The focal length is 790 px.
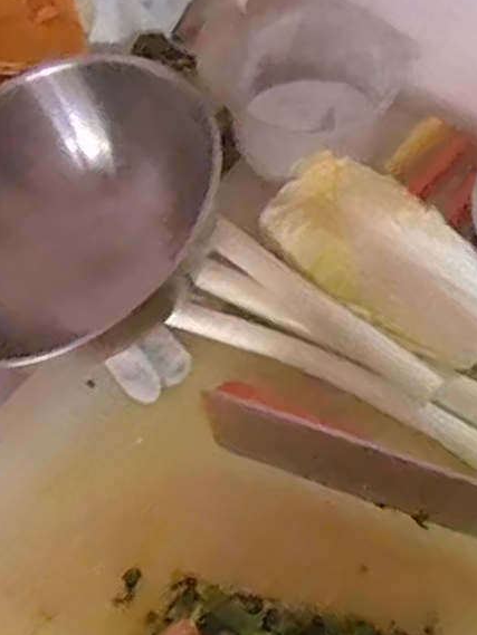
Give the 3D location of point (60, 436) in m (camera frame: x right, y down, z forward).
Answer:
(-0.124, 0.084, 0.559)

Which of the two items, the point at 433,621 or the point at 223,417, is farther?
the point at 223,417

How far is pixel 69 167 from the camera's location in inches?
22.05

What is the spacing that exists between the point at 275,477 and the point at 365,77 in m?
0.338

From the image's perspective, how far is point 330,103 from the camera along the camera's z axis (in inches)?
27.68

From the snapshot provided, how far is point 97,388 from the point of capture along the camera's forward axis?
567 mm

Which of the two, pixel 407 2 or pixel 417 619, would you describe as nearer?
pixel 417 619

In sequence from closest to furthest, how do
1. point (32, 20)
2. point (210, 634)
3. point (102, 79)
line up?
point (210, 634), point (102, 79), point (32, 20)

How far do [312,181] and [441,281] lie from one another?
0.416 ft

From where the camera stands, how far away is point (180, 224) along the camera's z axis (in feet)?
1.912

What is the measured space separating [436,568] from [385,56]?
1.271 ft

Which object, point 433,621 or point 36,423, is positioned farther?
point 36,423

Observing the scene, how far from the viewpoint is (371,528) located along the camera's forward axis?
1.672 ft

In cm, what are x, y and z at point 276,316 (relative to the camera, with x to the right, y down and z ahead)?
(2.7, -0.1, 56.3)

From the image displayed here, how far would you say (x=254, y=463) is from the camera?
0.534 metres

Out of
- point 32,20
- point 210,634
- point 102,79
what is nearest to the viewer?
point 210,634

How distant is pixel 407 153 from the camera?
61.6cm

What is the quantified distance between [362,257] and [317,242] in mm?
37

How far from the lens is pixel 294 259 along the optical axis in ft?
1.845

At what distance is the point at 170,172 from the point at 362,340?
184 millimetres

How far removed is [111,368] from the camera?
0.570 meters

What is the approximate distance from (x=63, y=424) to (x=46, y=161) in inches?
7.30

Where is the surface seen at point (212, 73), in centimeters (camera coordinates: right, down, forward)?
(-2.2, -20.9, 67.5)
